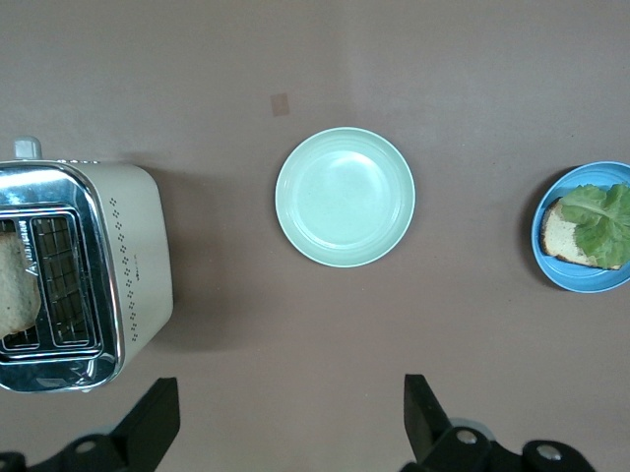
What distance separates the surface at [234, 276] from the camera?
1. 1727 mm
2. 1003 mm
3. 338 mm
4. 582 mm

4

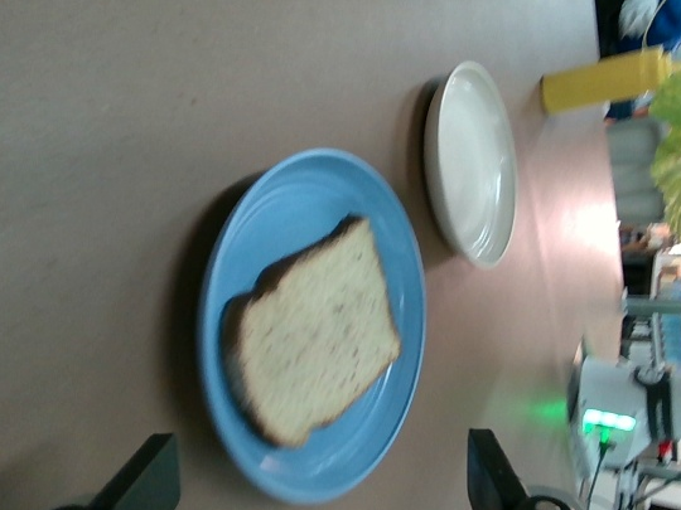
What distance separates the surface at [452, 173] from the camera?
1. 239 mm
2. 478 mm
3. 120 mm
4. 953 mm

2

